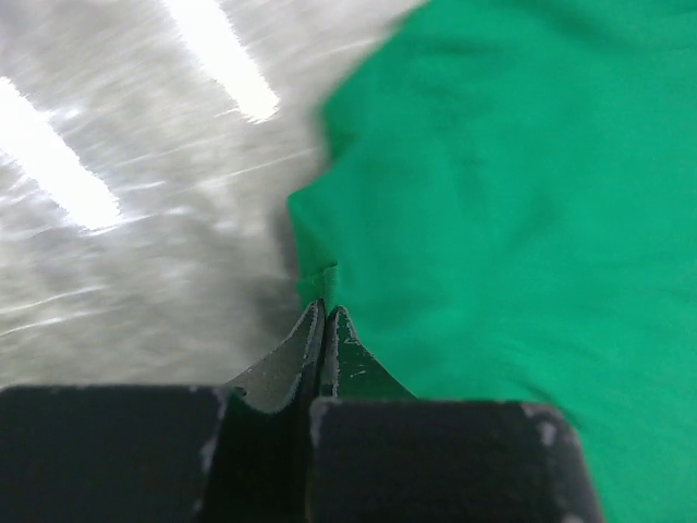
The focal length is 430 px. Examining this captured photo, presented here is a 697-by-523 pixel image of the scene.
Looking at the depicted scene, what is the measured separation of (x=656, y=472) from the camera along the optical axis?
33.1cm

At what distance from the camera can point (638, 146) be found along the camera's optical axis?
0.809 feet

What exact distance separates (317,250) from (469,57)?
11.4cm

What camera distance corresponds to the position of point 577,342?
268 mm

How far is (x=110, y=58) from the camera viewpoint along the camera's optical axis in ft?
0.498

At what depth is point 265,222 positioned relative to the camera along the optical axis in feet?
0.610

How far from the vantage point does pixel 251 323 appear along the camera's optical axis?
19.5 cm

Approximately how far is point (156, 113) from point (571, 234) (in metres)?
0.222

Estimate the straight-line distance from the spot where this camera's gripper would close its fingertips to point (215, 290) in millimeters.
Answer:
63

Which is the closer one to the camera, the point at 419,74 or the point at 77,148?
the point at 77,148

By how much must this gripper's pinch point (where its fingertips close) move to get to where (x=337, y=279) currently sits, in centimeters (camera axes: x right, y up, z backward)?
(0.1, 1.1, -4.6)

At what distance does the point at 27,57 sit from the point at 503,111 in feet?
0.651

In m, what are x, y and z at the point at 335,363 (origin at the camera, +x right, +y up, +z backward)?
(-0.002, -0.021, -0.092)

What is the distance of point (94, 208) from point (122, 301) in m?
0.039

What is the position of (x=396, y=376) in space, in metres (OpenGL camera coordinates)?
(0.026, -0.058, -0.222)

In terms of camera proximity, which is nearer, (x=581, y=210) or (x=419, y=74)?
(x=419, y=74)

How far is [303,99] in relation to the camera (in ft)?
0.585

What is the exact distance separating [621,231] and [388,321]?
0.163 m

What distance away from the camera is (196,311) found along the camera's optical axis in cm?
18.5

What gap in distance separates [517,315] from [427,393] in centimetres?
6.9

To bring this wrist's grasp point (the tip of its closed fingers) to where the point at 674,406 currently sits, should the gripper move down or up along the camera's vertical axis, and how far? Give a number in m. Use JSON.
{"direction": "down", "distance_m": 0.093}

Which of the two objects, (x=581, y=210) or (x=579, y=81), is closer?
(x=579, y=81)

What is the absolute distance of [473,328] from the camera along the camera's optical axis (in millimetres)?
233

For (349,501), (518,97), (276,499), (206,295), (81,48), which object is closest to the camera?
(349,501)

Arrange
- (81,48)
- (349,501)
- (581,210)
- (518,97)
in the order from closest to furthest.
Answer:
(349,501), (81,48), (518,97), (581,210)

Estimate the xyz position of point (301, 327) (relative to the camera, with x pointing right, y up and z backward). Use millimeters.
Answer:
(-13, -18, -121)

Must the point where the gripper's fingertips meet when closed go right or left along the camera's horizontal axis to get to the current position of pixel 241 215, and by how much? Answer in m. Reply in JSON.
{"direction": "left", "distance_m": 0.039}
